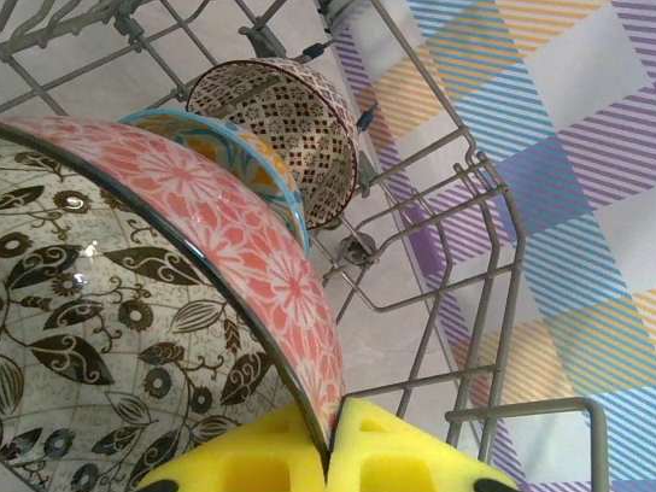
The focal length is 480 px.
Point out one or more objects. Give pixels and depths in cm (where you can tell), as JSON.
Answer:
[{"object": "rack", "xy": [504, 310]}, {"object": "brown-patterned bowl", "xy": [288, 118]}, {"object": "orange-and-blue bowl", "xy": [233, 154], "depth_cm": 21.0}, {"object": "floral bowl", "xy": [119, 310], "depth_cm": 14.4}]

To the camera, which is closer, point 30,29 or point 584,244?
point 30,29

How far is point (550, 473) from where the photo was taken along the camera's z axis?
52.3 centimetres

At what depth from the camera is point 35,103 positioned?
29.0 centimetres

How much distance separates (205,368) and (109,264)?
0.140 feet

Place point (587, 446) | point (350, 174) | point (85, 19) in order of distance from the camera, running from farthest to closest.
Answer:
point (587, 446) > point (85, 19) > point (350, 174)

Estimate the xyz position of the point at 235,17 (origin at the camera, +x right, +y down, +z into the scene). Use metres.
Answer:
(-0.091, -0.226, 0.468)

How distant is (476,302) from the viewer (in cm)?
56.2

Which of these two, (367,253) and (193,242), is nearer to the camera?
(193,242)

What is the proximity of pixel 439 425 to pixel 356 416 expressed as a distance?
407 millimetres

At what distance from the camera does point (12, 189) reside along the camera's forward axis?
0.377ft

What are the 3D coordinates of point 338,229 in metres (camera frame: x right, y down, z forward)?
(0.009, -0.015, 0.440)

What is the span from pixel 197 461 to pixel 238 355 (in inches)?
2.92

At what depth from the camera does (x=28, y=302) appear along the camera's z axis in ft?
0.437

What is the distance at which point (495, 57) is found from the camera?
52.2 cm

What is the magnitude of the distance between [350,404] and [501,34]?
20.89 inches

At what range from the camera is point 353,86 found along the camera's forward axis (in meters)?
0.650

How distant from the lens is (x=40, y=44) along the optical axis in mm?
280
